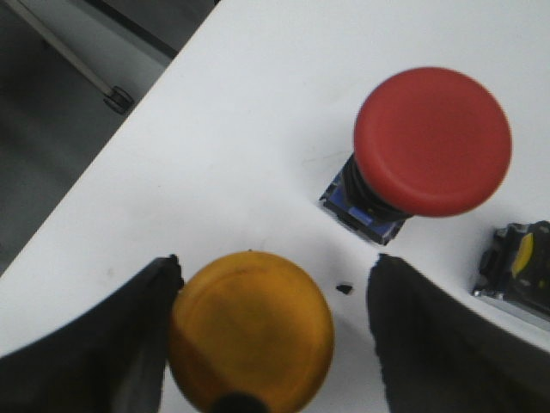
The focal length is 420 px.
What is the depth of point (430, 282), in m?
0.100
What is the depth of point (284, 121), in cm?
18.3
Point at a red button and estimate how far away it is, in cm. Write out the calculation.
Position in the image: (434, 139)
Opposite edges: (354, 141), (510, 141)
Size in pixels = 510 - 354 = 156 px
Physical size ≈ 3.8 cm
Depth = focal length · physical size / size in pixels = 420 · 3.8 / 156 = 10.2 cm
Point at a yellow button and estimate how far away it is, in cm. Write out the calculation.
Position in the image: (253, 330)
Opposite edges: (170, 330), (333, 333)
Size in pixels = √((333 - 170)² + (333 - 330)²) = 163 px
Physical size ≈ 3.7 cm
Depth = focal length · physical size / size in pixels = 420 · 3.7 / 163 = 9.5 cm
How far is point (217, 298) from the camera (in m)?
0.096
